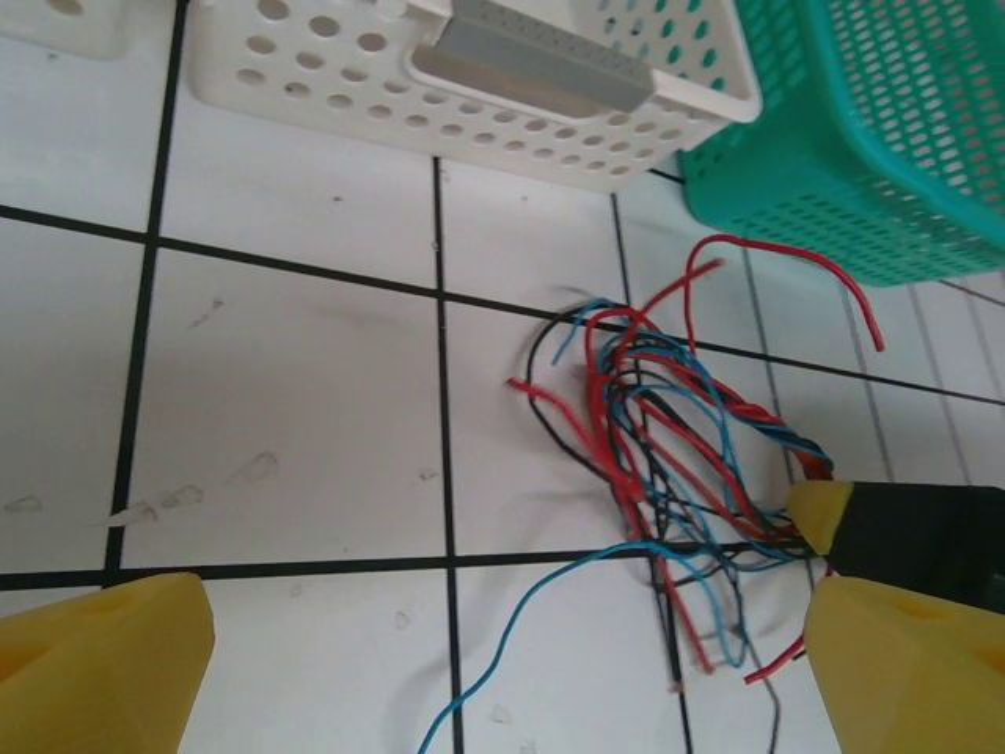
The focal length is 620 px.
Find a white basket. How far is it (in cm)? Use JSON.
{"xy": [339, 66], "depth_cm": 19.7}
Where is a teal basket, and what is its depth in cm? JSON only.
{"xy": [870, 164], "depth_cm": 24.1}
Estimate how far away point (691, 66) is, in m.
0.272
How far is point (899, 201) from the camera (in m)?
0.287
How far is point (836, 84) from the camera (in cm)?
23.8
